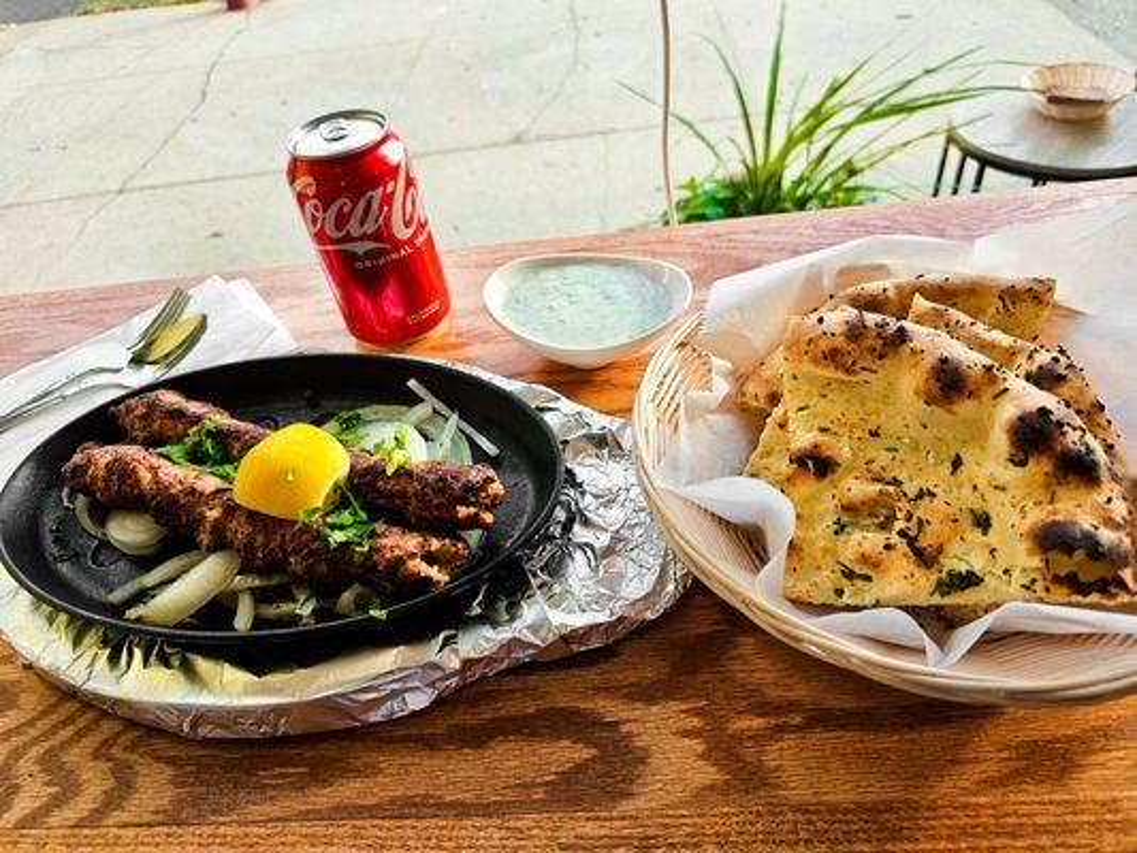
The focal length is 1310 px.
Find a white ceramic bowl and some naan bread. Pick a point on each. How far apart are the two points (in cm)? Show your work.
White ceramic bowl: pixel (585, 352), depth ~ 67.5 cm
Naan bread: pixel (933, 474), depth ~ 52.3 cm
Difference across the image ~ 14.9 cm
Depth difference = 67.5 - 52.3 = 15.2 cm
Straight-line distance = sqrt(difference across the image**2 + depth difference**2) = sqrt(14.9**2 + 15.2**2) = 21.3 cm
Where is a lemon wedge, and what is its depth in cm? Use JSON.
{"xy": [291, 472], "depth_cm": 57.7}
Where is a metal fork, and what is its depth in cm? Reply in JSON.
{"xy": [133, 348], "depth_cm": 75.6}
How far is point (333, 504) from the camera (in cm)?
59.0
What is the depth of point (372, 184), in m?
0.678
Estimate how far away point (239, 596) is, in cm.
57.7
